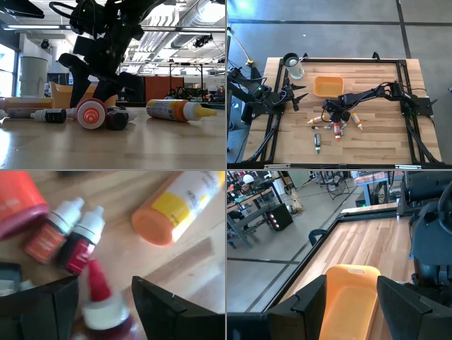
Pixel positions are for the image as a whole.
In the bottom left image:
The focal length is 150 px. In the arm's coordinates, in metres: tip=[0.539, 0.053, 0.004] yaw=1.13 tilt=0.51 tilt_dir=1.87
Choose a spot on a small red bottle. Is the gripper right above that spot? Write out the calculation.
Small red bottle: pixel (100, 300)
Where the gripper would land: (104, 280)
Offset right in the picture ≈ -0.013 m
Offset up in the picture ≈ -0.008 m
Picture right, in the arm's axes = (cos(yaw), sin(yaw)) = (cos(1.13), sin(1.13)) = (0.427, 0.904)
Picture up, in the arm's axes = (-sin(yaw), cos(yaw)) = (-0.904, 0.427)
Move = offset right * picture right + offset up * picture up = -0.013 * (0.427, 0.904) + (-0.008) * (-0.904, 0.427) = (0.002, -0.015) m
New position = tip + move = (0.539, 0.053) + (0.002, -0.015) = (0.541, 0.038) m
Length of the move = sqrt(0.002^2 + (-0.015)^2) = 0.015 m
Lined up (within 0.02 m)? 0.015 < 0.02, so yes
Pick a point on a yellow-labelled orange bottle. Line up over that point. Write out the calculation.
Yellow-labelled orange bottle: pixel (179, 203)
Where the gripper would land: (104, 280)
Offset right in the picture ≈ 0.032 m
Offset up in the picture ≈ 0.051 m
Picture right, in the arm's axes = (cos(yaw), sin(yaw)) = (cos(1.13), sin(1.13)) = (0.427, 0.904)
Picture up, in the arm's axes = (-sin(yaw), cos(yaw)) = (-0.904, 0.427)
Move = offset right * picture right + offset up * picture up = 0.032 * (0.427, 0.904) + 0.051 * (-0.904, 0.427) = (-0.032, 0.051) m
New position = tip + move = (0.539, 0.053) + (-0.032, 0.051) = (0.507, 0.104) m
Length of the move = sqrt((-0.032)^2 + 0.051^2) = 0.060 m
Already lined up (within 0.02 m)? 0.060 >= 0.02, so no
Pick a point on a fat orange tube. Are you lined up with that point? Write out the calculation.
Fat orange tube: pixel (158, 222)
Where the gripper would land: (104, 280)
Offset right in the picture ≈ 0.024 m
Offset up in the picture ≈ 0.040 m
Picture right, in the arm's axes = (cos(yaw), sin(yaw)) = (cos(1.13), sin(1.13)) = (0.427, 0.904)
Picture up, in the arm's axes = (-sin(yaw), cos(yaw)) = (-0.904, 0.427)
Move = offset right * picture right + offset up * picture up = 0.024 * (0.427, 0.904) + 0.040 * (-0.904, 0.427) = (-0.026, 0.039) m
New position = tip + move = (0.539, 0.053) + (-0.026, 0.039) = (0.513, 0.092) m
Length of the move = sqrt((-0.026)^2 + 0.039^2) = 0.047 m
Lined up (within 0.02 m)? 0.047 >= 0.02, so no
